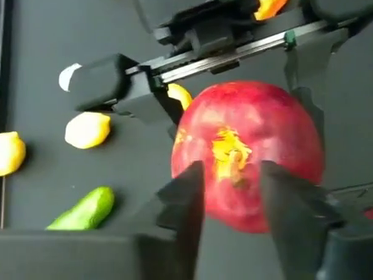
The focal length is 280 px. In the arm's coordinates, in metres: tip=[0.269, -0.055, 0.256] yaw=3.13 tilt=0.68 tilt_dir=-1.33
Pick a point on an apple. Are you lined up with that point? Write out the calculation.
Apple: at (233, 190)
Where the gripper would land, going straight down: (236, 182)
Offset right in the picture ~ -0.002 m
Offset up in the picture ~ -0.004 m
Picture right, in the arm's axes = (cos(yaw), sin(yaw)) = (cos(3.13), sin(3.13)) = (-1.000, 0.012)
Picture up, in the arm's axes = (-sin(yaw), cos(yaw)) = (-0.012, -1.000)
Move = offset right * picture right + offset up * picture up = -0.002 * (-1.000, 0.012) + (-0.004) * (-0.012, -1.000) = (0.002, 0.004) m
Target = tip + move = (0.269, -0.055) + (0.002, 0.004) = (0.271, -0.051) m
Length of the move = sqrt(0.002**2 + 0.004**2) = 0.004 m
Lined up (within 0.02 m)? 0.004 < 0.02, so yes
